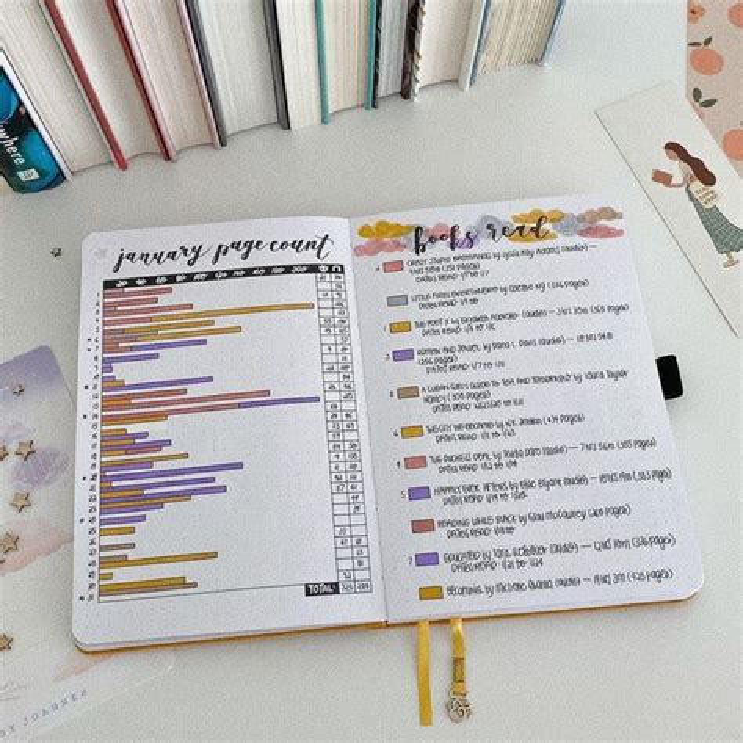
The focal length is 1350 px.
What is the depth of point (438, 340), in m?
0.664
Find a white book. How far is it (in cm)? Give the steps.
Pixel: (370, 422)
Edge pixels: (79, 441), (662, 403)
Size in pixels = √((662 − 79)² + (441 − 403)²) = 584 px
Physical size ≈ 27.9 cm
Distance from the camera = focal length × physical size / size in pixels = 1350 × 27.9 / 584 = 64.5 cm
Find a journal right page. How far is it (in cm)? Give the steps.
Pixel: (518, 413)
Edge pixels: (467, 206), (565, 607)
Size in pixels = √((565 − 467)² + (607 − 206)²) = 413 px
Physical size ≈ 19.9 cm
Distance from the camera = focal length × physical size / size in pixels = 1350 × 19.9 / 413 = 65.0 cm
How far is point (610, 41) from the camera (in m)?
0.758
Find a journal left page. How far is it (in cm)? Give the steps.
Pixel: (221, 434)
Edge pixels: (218, 635), (224, 224)
Size in pixels = √((224 − 218)² + (635 − 224)²) = 411 px
Physical size ≈ 19.5 cm
Distance from the camera = focal length × physical size / size in pixels = 1350 × 19.5 / 411 = 64.1 cm
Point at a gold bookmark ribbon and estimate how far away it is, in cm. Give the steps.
Pixel: (458, 674)
Edge pixels: (456, 618), (460, 721)
Size in pixels = √((460 − 456)² + (721 − 618)²) = 103 px
Physical size ≈ 4.7 cm
Distance from the camera = focal length × physical size / size in pixels = 1350 × 4.7 / 103 = 61.6 cm
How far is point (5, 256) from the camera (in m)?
0.687
